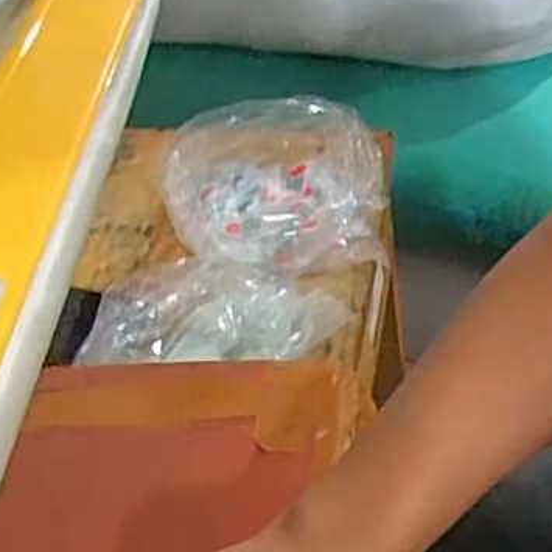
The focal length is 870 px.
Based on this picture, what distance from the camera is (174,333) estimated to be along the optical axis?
28.35 inches

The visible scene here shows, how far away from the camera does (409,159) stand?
1.19m

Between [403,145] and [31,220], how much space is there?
0.97m

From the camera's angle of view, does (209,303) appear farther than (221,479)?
Yes

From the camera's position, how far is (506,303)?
402 millimetres

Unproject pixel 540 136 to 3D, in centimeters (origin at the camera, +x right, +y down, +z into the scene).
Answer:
(38.0, -20.1, 122.1)

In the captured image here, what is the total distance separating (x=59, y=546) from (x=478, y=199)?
888 millimetres

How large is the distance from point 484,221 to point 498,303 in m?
0.88

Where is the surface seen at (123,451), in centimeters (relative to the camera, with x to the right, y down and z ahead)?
(-8.5, 9.8, 50.7)

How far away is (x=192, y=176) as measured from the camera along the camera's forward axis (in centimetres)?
83.6

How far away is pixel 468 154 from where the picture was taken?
1.20 metres

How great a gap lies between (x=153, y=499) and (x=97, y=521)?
0.03 m

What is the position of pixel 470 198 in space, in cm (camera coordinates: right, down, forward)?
(27.8, -11.1, 122.7)

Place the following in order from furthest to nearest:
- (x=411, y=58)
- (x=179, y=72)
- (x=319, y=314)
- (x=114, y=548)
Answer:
1. (x=179, y=72)
2. (x=411, y=58)
3. (x=319, y=314)
4. (x=114, y=548)

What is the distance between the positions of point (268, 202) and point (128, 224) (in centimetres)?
15.1

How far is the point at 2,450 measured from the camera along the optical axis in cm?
21.8

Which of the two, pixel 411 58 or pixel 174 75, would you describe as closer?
pixel 411 58

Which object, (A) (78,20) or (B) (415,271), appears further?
(B) (415,271)

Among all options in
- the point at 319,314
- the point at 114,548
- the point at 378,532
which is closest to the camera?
the point at 378,532

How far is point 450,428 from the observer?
402 mm

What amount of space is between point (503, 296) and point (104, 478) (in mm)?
245

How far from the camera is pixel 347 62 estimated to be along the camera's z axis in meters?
1.18

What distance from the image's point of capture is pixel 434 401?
406 mm
